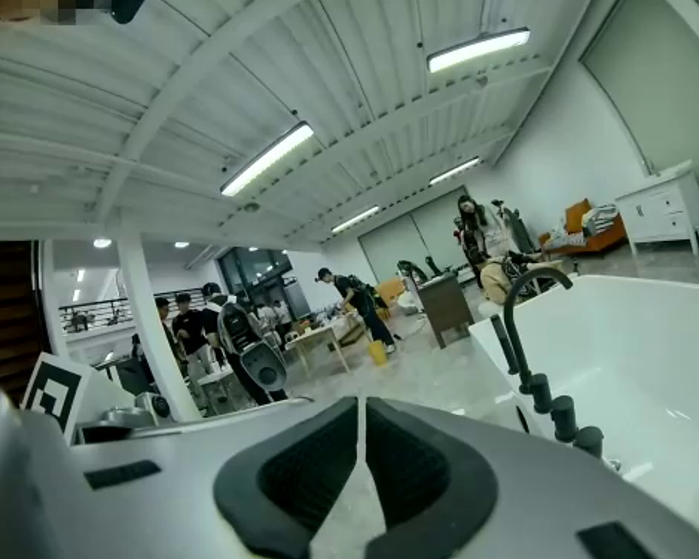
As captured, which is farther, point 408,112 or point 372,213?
point 372,213

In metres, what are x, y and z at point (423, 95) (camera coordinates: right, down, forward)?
(0.905, -2.345, 2.319)

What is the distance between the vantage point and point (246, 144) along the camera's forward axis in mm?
2142

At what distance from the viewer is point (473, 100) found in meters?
2.64

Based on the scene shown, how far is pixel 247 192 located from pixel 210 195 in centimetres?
53.2

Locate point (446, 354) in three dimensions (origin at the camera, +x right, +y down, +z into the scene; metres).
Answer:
(1.047, 0.810, 2.223)

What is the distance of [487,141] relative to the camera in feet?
12.33

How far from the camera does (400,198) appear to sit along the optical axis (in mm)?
4864

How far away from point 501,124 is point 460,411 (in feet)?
17.38

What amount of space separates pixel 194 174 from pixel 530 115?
17.820 ft

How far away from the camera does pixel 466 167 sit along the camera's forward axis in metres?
4.28

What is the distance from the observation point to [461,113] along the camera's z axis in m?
2.95

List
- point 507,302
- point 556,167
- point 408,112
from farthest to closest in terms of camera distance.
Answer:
1. point 556,167
2. point 408,112
3. point 507,302

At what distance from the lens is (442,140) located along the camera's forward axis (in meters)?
3.65

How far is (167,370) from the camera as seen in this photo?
1852 millimetres

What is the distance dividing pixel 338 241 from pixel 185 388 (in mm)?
4195

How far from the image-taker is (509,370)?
0.56m

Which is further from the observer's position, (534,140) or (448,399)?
(534,140)

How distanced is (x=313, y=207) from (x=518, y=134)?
4563 millimetres

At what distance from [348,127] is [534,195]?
4.36m

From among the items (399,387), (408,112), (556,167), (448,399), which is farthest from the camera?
(556,167)

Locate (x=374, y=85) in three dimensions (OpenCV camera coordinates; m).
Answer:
(0.241, -2.095, 1.986)

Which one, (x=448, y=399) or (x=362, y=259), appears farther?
(x=362, y=259)
